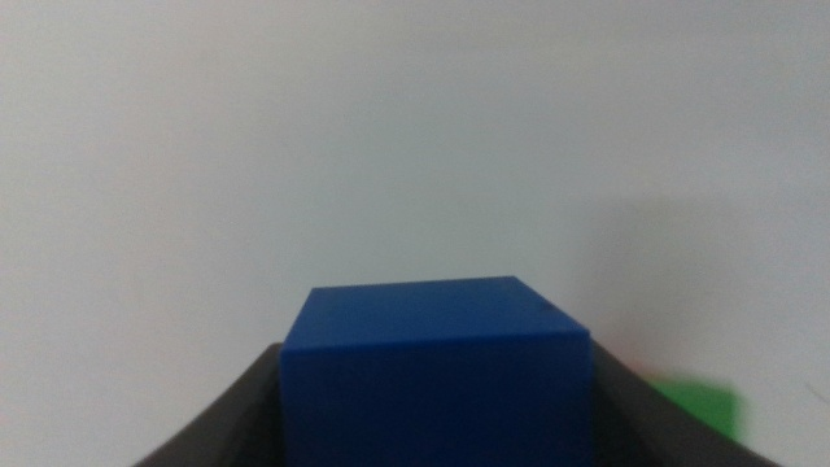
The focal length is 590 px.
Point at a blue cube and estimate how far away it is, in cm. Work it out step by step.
Position in the image: (436, 369)
Opposite edges: (282, 372), (590, 372)
Apparent size = 590 - 282 = 308 px
Physical size ≈ 5.4 cm
Distance = focal length · physical size / apparent size = 590 · 5.4 / 308 = 10.3 cm
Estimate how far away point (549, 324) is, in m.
0.11
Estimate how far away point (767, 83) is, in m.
0.35
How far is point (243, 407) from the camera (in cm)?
9.1
